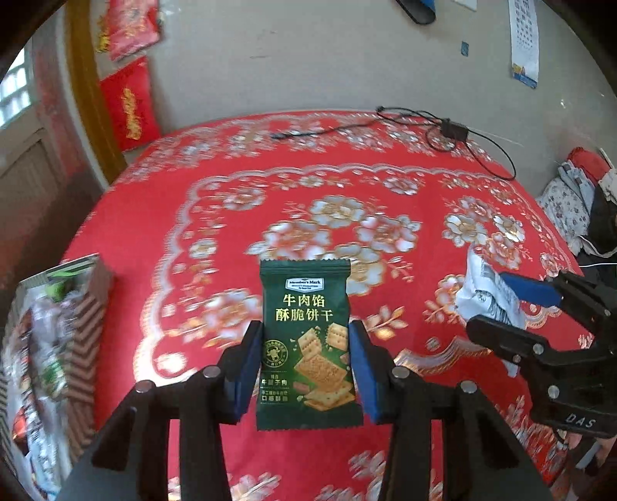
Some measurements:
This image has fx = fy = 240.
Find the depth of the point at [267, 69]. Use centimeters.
about 41.4 cm
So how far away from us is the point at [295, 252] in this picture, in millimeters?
about 212 mm
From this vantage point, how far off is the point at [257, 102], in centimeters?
about 48.1 cm
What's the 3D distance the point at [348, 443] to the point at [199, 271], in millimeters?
about 183 mm
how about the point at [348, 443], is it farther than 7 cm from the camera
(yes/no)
yes
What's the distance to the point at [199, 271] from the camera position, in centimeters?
about 20.0 cm
